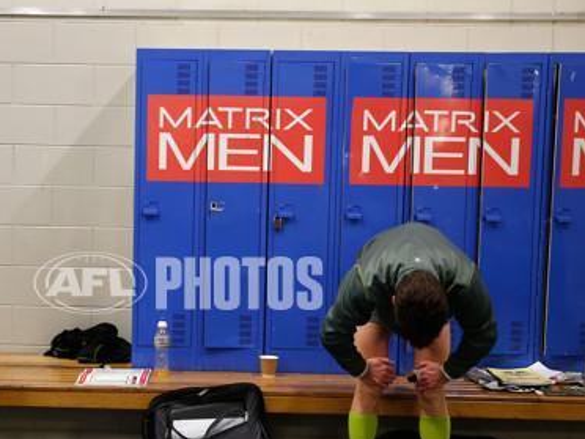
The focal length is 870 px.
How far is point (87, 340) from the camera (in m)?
3.82
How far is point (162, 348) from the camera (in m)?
3.60
